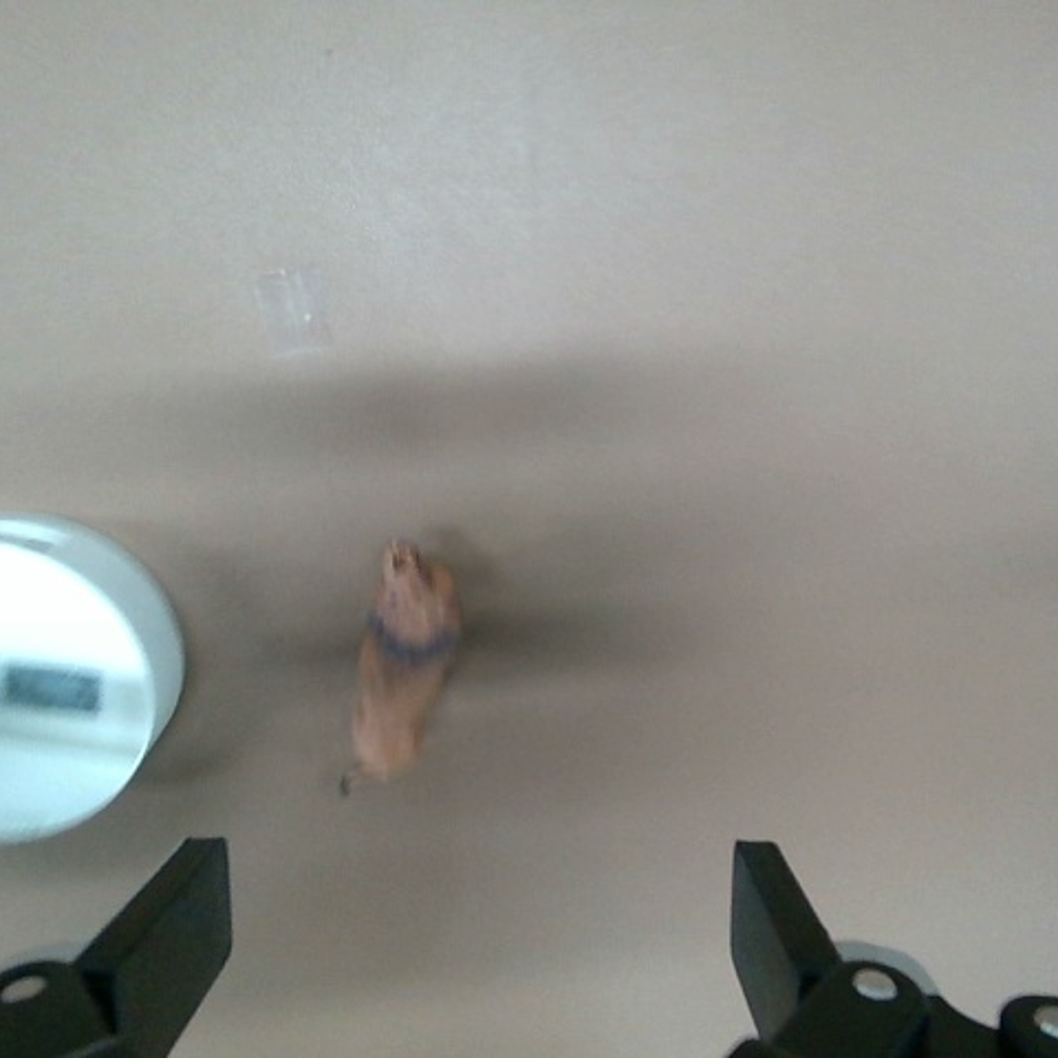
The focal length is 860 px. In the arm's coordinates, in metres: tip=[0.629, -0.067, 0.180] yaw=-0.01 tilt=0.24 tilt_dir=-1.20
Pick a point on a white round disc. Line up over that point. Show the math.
White round disc: at (1, 677)
Going straight down, the gripper lands at: (468, 551)
Gap right in the picture ≈ -0.171 m
Gap up in the picture ≈ -0.028 m
Picture right, in the arm's axes = (cos(yaw), sin(yaw)) = (cos(-0.01), sin(-0.01)) = (1.000, -0.010)
Picture up, in the arm's axes = (-sin(yaw), cos(yaw)) = (0.010, 1.000)
Move = gap right × picture right + gap up × picture up = -0.171 × (1.000, -0.010) + (-0.028) × (0.010, 1.000) = (-0.171, -0.026) m
Goal = tip + move = (0.629, -0.067) + (-0.171, -0.026) = (0.458, -0.093) m
Distance to move = √((-0.171)² + (-0.026)²) = 0.173 m
Already lined up (within 0.02 m)? 0.173 ≥ 0.02, so no
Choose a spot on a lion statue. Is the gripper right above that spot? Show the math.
Lion statue: at (404, 664)
Going straight down, the gripper lands at: (468, 551)
Gap right in the picture ≈ -0.024 m
Gap up in the picture ≈ -0.015 m
Picture right, in the arm's axes = (cos(yaw), sin(yaw)) = (cos(-0.01), sin(-0.01)) = (1.000, -0.010)
Picture up, in the arm's axes = (-sin(yaw), cos(yaw)) = (0.010, 1.000)
Move = gap right × picture right + gap up × picture up = -0.024 × (1.000, -0.010) + (-0.015) × (0.010, 1.000) = (-0.024, -0.015) m
Goal = tip + move = (0.629, -0.067) + (-0.024, -0.015) = (0.605, -0.082) m
Distance to move = √((-0.024)² + (-0.015)²) = 0.028 m
Lined up (within 0.02 m)? 0.028 ≥ 0.02, so no
